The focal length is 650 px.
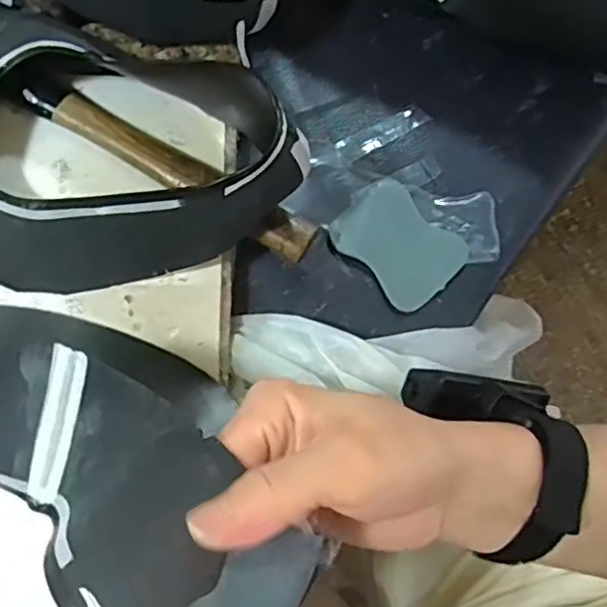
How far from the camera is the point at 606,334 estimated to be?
1.153 meters

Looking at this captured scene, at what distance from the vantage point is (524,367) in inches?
43.59

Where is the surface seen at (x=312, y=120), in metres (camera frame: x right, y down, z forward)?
(0.005, -0.120, 0.425)

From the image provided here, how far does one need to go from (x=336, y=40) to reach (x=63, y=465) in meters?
0.333

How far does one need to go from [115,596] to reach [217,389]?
0.171 metres

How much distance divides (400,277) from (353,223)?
4.4 centimetres

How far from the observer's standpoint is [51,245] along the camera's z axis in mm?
358

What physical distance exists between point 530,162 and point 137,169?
0.839 feet

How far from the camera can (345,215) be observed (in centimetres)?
40.6

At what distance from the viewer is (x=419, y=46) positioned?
0.445m

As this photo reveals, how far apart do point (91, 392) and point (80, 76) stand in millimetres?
237

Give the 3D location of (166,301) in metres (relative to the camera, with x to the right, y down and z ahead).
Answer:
(-0.080, -0.002, 0.373)

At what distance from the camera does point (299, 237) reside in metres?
0.377

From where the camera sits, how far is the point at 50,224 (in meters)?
0.353

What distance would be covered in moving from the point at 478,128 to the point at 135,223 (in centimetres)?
23.9

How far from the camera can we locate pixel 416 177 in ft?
1.393

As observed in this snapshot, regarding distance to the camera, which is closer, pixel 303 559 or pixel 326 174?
pixel 303 559

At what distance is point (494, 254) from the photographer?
0.409 metres

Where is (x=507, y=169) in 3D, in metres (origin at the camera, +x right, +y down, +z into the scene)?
(0.133, -0.088, 0.431)
